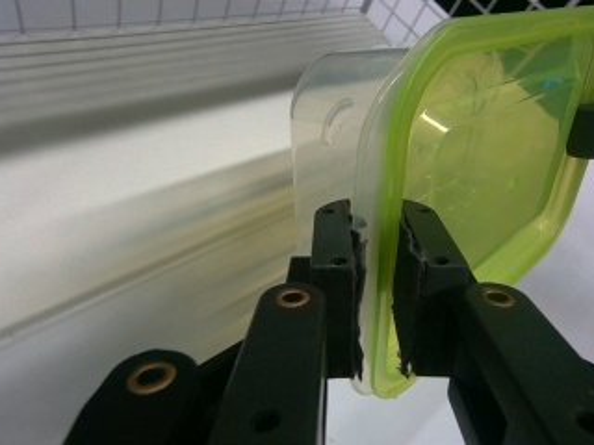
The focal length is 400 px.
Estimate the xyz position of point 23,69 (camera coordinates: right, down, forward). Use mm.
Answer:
(-140, -79, 220)

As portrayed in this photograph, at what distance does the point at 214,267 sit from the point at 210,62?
0.143 m

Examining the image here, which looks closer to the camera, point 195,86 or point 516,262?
point 516,262

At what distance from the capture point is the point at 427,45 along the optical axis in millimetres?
82

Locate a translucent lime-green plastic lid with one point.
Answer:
(487,156)

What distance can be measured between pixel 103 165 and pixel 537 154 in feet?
0.677

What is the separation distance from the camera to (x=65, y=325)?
0.577ft

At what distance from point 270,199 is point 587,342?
0.247 metres

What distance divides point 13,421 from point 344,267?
5.88 inches

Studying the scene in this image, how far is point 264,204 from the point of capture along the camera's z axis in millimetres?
225

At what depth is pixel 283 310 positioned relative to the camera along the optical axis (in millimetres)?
68

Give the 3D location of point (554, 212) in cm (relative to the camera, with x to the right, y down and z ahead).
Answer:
(13.3, -0.5, 19.6)

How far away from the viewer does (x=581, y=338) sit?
27.0 centimetres

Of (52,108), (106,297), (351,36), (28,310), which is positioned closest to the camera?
(28,310)

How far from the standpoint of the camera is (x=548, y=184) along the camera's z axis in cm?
18.9

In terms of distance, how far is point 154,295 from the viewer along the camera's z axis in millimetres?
194

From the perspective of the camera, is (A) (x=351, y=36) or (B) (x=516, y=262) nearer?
(B) (x=516, y=262)

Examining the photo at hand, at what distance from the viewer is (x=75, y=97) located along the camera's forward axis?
0.724ft
